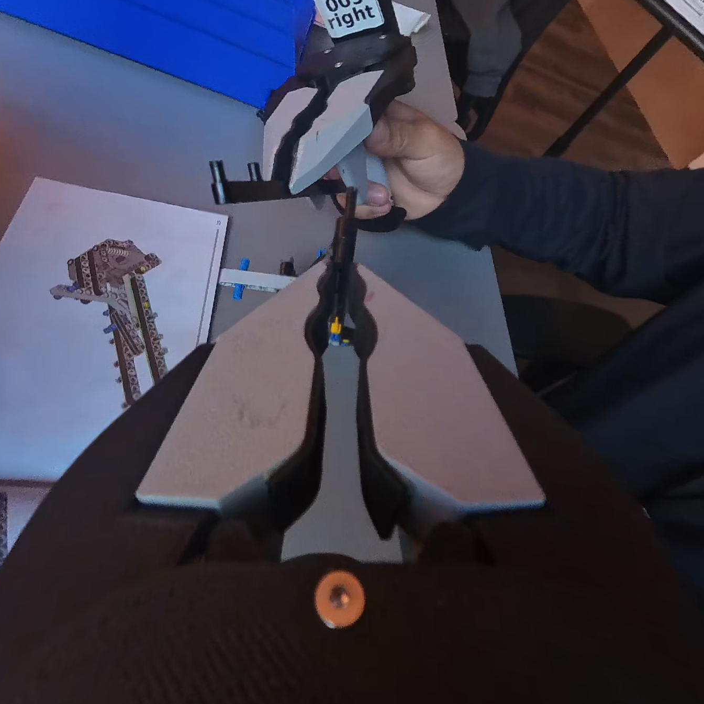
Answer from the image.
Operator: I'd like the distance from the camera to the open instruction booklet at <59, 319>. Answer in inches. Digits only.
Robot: 9.4
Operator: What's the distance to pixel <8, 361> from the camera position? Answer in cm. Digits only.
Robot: 22.0
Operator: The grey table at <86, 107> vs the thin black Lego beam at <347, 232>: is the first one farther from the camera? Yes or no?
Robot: Yes
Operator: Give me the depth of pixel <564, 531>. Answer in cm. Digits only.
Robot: 6.5
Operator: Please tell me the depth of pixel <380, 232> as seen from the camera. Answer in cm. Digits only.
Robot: 33.2
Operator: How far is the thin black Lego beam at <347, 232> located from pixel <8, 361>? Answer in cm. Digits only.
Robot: 20.1
